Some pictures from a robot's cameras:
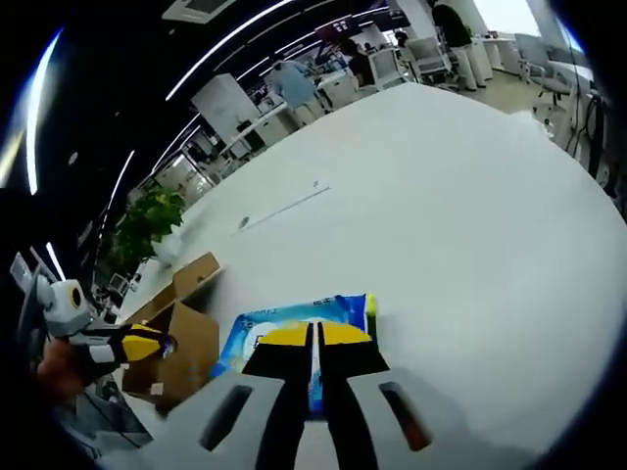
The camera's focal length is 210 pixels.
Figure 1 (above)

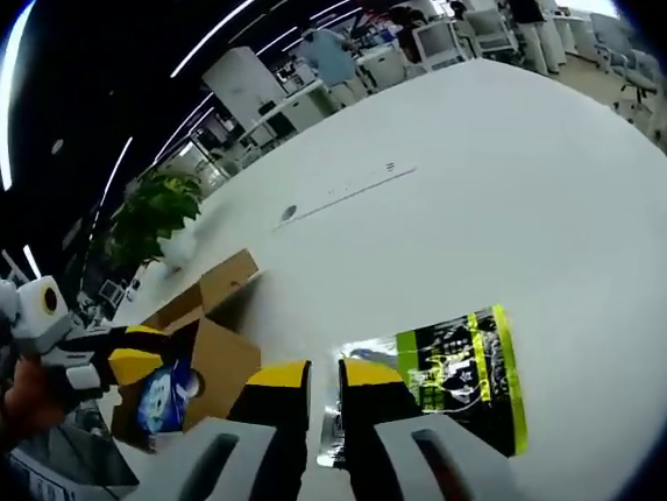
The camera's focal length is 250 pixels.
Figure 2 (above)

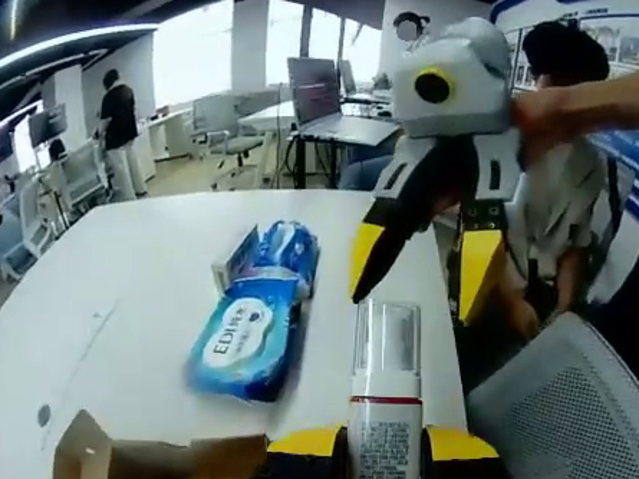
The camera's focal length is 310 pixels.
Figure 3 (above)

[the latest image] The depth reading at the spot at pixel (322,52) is 124 inches.
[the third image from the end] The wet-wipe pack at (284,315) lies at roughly 8 inches from the camera.
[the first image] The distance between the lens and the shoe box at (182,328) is 9 inches.
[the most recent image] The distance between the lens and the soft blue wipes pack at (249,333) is 13 inches.
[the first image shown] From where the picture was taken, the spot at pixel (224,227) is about 22 inches away.
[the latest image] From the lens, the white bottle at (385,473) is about 3 inches away.
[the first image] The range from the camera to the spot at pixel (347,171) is 16 inches.
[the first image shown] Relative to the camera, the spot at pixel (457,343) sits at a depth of 5 inches.
